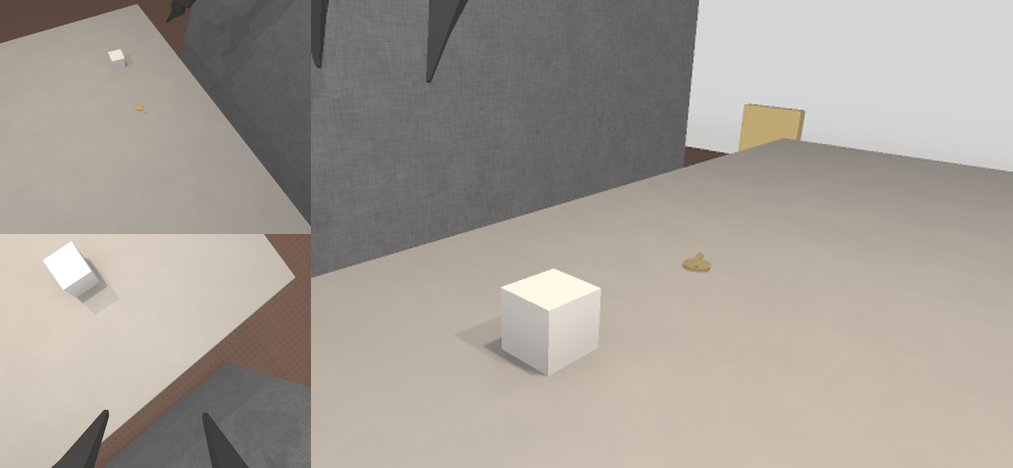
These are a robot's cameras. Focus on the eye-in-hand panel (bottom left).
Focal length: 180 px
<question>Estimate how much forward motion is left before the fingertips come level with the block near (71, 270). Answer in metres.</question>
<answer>Approximately 0.142 m.</answer>
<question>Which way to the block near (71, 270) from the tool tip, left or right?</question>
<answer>Left.</answer>
